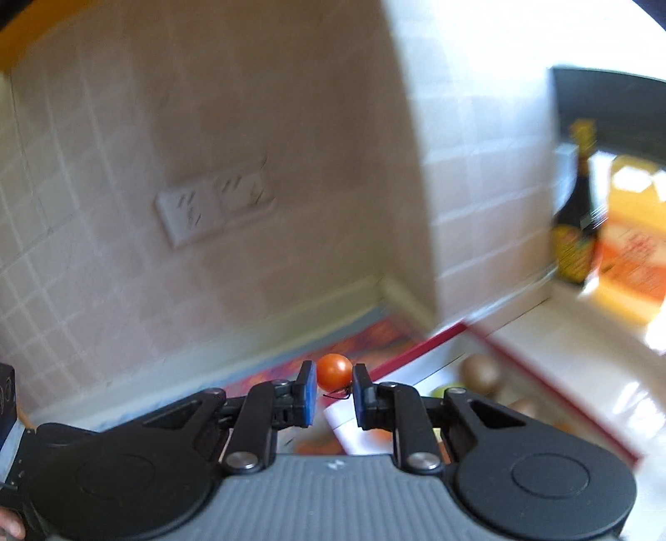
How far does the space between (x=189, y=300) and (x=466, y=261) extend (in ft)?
1.427

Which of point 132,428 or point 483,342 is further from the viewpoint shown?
point 483,342

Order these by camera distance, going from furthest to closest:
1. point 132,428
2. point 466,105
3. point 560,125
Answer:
point 560,125, point 466,105, point 132,428

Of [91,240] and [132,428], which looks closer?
[132,428]

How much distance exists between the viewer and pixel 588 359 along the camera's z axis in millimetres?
341

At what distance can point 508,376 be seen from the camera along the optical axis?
1.104 feet

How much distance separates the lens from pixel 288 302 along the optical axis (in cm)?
55.1

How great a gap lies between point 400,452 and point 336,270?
502 millimetres

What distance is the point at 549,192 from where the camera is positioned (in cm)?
38.5

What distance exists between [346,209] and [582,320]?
1.476 ft

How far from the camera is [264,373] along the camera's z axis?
50.1 cm

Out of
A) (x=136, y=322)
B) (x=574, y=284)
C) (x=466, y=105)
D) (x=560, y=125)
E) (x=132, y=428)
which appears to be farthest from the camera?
(x=136, y=322)

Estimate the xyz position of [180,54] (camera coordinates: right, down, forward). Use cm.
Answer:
(-22.3, -35.3, 30.9)

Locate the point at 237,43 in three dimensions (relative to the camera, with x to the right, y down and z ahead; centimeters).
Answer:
(-14.2, -37.2, 32.8)

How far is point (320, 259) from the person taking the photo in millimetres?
536

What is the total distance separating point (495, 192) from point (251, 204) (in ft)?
1.150

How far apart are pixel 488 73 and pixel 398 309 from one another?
1.296 feet

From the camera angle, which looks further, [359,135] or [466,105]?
[359,135]

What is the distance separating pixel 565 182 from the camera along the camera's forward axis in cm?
37.9

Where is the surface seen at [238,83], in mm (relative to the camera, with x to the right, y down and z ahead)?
(-139, -311, 362)

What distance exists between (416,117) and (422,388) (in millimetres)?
335

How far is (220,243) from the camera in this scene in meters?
0.465

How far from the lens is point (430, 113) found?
284mm
